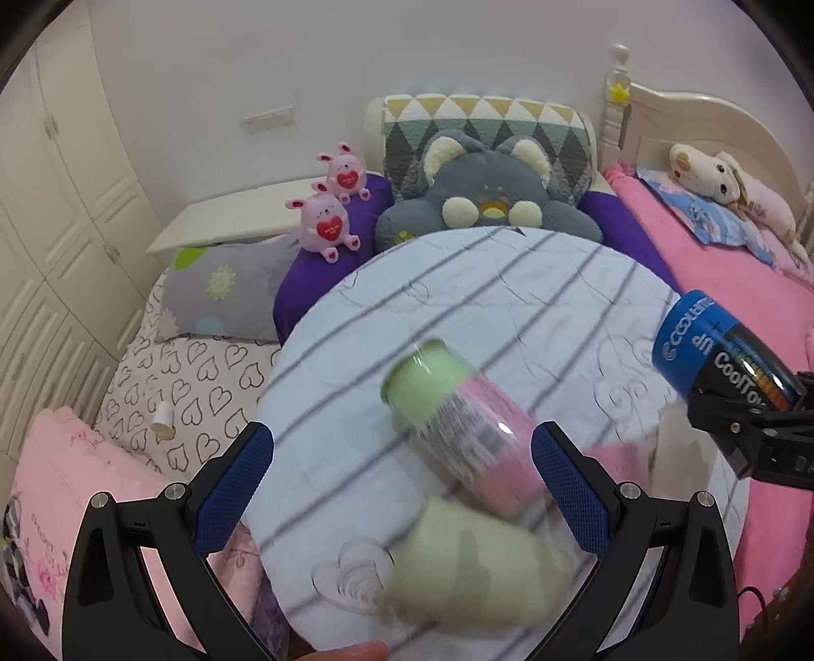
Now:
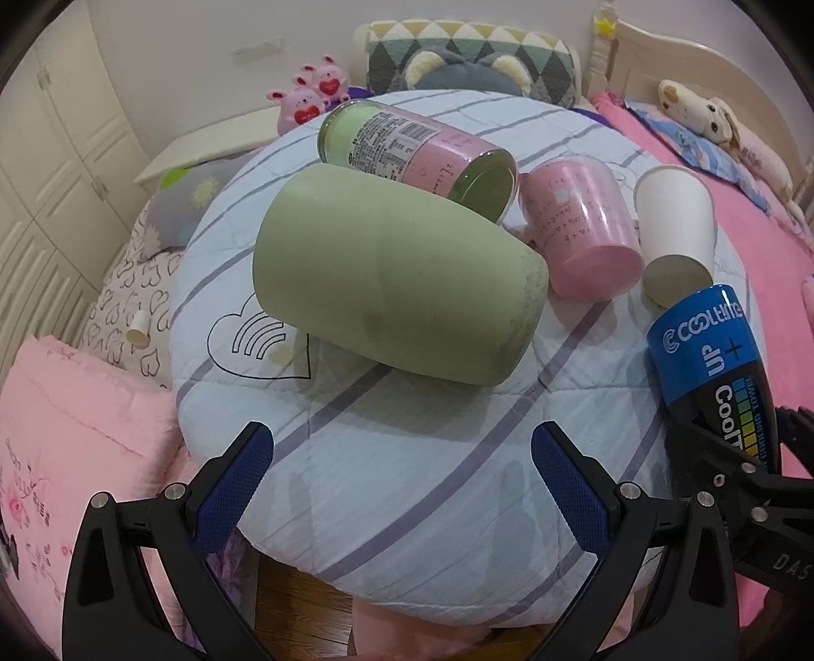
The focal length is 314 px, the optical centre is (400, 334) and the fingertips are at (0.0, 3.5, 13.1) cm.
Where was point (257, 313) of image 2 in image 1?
[354, 566]
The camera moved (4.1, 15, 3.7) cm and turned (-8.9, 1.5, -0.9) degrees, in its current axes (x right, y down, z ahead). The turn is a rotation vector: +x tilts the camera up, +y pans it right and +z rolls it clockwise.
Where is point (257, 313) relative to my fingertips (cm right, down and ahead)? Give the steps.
Same point in image 1: (354, 566)
Lens distortion: too large to triangulate
Depth ≈ 16.7 cm
Right of the camera ≈ -8.2 cm
Down from the camera ≈ -1.2 cm
From the fingertips = (right, down, depth) − fingertips = (-8.2, -1.2, 16.7) − (0.0, 3.5, 13.1) = (-8.2, -4.7, 3.6) cm
Between the fingers? no
